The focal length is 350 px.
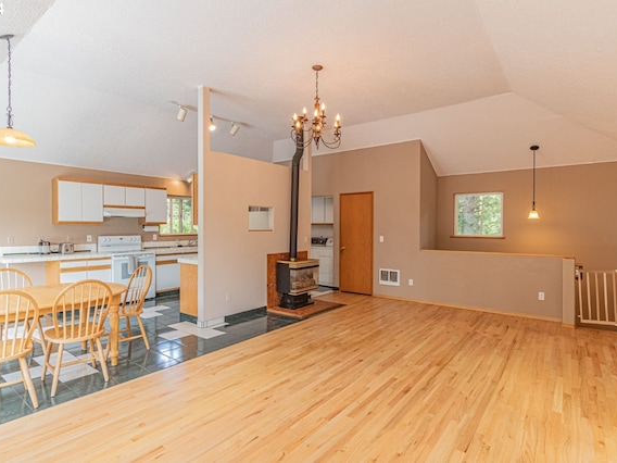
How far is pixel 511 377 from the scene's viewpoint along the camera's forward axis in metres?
3.32

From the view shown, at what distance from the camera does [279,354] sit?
3.81 m

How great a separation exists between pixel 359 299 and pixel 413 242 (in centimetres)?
148

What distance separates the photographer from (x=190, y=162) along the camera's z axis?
7320 millimetres

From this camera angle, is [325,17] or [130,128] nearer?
[325,17]

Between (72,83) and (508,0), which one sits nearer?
(508,0)

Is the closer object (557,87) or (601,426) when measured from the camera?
(601,426)

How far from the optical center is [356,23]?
3209 mm

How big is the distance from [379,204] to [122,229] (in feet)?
16.7

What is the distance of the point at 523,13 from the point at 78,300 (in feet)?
14.3

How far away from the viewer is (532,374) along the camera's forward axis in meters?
3.40

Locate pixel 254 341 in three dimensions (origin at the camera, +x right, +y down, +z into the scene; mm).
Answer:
(-658, 1342, 4226)

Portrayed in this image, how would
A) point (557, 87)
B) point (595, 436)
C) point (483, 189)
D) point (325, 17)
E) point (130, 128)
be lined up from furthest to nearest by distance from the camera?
point (483, 189)
point (130, 128)
point (557, 87)
point (325, 17)
point (595, 436)

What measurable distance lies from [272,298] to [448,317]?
283cm

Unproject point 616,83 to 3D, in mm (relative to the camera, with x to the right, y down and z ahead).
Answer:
(2936, -1415, 3385)

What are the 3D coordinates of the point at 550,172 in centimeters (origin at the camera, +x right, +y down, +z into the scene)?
(436, -107, 639)

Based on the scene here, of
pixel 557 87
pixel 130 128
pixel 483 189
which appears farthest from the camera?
pixel 483 189

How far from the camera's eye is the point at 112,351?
3.42 metres

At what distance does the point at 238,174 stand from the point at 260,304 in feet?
6.98

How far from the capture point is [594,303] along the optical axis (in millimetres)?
6038

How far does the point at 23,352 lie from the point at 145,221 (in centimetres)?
469

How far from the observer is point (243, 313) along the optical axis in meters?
5.37

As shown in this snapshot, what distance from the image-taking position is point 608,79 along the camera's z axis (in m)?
3.38
